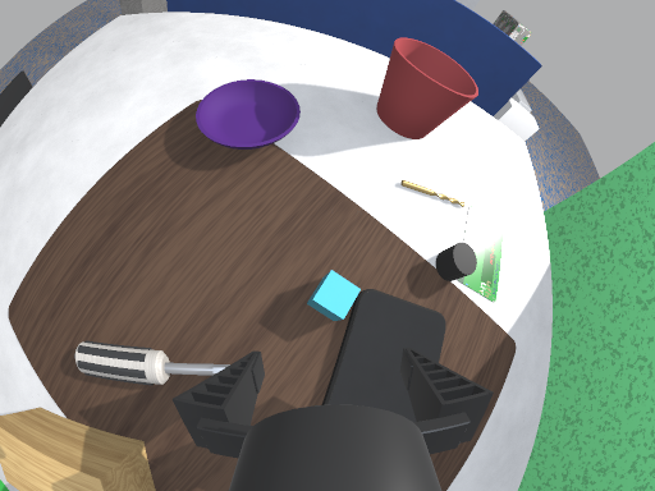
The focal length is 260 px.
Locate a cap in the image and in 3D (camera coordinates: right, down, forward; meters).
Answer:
(456,262), at (0.094, 0.013, 0.173)

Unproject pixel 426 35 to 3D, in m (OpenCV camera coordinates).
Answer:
(0.191, -0.405, 0.351)

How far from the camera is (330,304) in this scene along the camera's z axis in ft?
0.468

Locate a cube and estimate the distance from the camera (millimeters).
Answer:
(334, 297), 145 millimeters

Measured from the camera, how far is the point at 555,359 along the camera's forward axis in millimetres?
331

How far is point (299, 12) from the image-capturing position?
0.364 meters

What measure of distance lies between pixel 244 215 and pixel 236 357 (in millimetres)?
94

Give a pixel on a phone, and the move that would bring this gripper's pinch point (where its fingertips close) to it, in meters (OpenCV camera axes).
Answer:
(381,350), offset (0.032, 0.007, 0.031)

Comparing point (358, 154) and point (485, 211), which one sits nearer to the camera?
point (358, 154)

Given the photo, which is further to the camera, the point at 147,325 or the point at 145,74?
the point at 145,74

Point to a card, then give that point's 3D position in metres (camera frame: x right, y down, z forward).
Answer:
[486,253], at (0.154, 0.008, 0.216)

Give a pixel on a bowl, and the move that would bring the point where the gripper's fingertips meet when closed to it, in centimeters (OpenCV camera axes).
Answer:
(247, 114), offset (-7.1, -17.4, 7.2)

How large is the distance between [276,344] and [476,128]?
358 millimetres

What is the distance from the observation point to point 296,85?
0.229 m

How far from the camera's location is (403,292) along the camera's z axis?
18.0 cm

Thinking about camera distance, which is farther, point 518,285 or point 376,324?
point 518,285

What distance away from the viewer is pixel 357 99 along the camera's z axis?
0.242 meters

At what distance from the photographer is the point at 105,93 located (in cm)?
17.3

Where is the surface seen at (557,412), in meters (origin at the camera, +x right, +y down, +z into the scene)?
(0.433, 0.315, 0.270)

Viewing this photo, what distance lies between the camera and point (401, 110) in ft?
0.681

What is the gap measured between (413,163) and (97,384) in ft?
1.040

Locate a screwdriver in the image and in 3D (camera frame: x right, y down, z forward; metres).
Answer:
[133, 363], at (-0.107, 0.065, 0.103)

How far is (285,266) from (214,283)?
0.157ft
